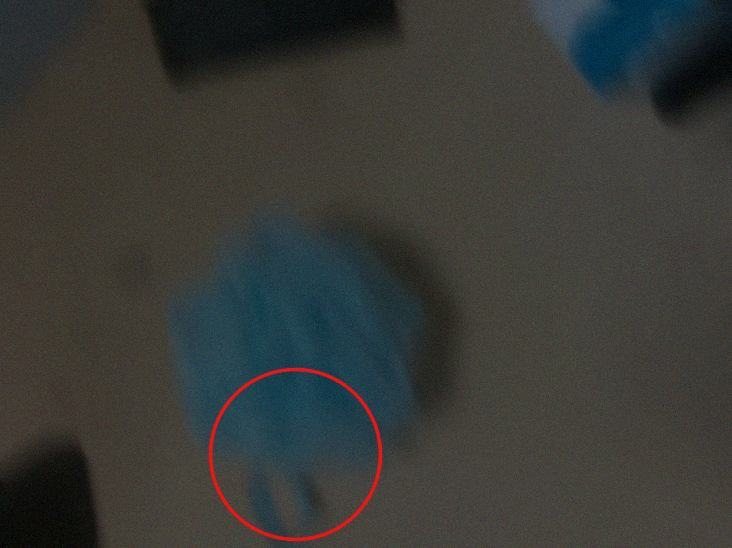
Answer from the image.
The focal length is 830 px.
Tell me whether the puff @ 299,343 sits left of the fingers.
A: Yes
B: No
A
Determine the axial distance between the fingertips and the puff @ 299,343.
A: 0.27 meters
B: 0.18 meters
A
